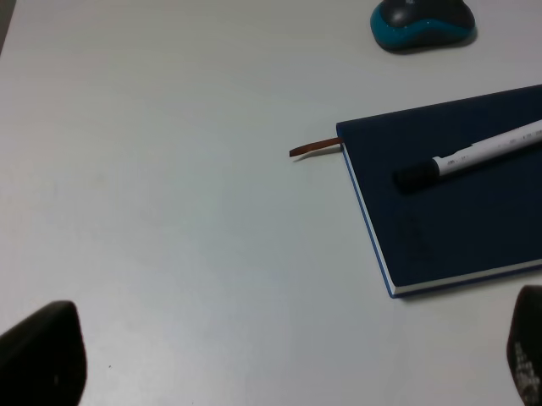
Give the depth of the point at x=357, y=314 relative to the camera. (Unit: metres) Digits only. 0.36
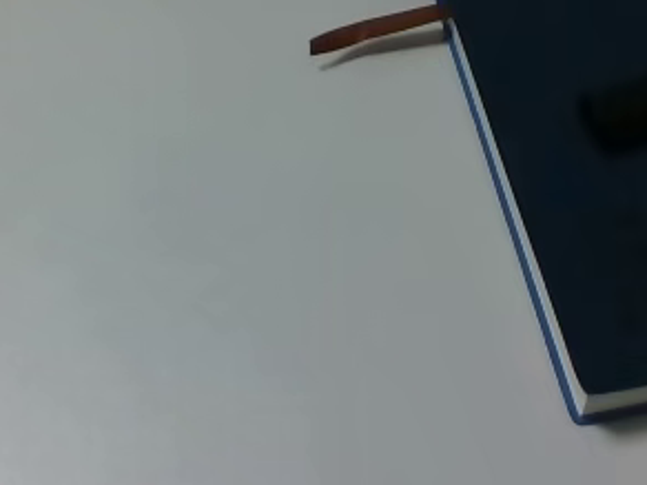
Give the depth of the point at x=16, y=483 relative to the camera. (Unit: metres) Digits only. 0.36
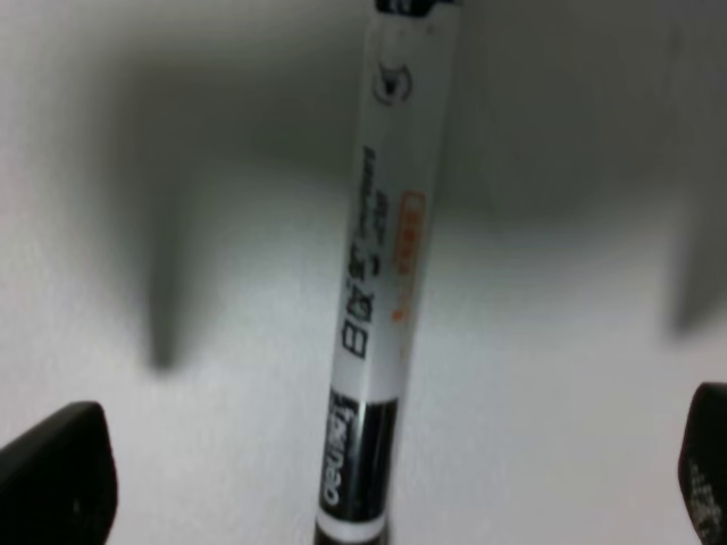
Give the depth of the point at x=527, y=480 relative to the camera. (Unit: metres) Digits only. 0.16
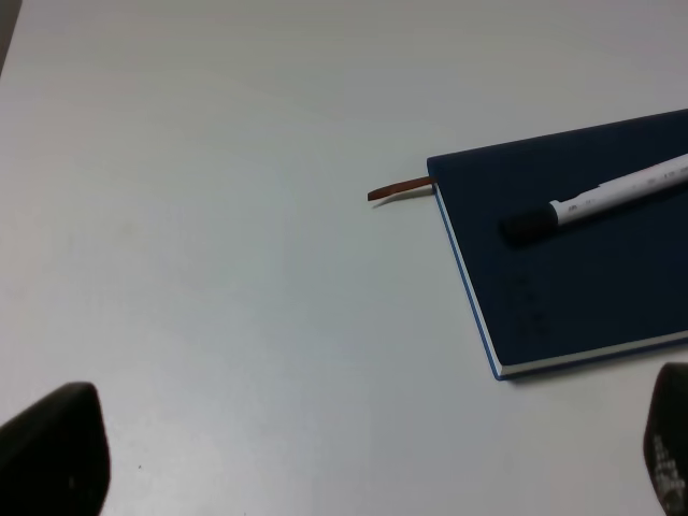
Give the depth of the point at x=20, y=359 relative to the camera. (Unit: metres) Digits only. 0.39
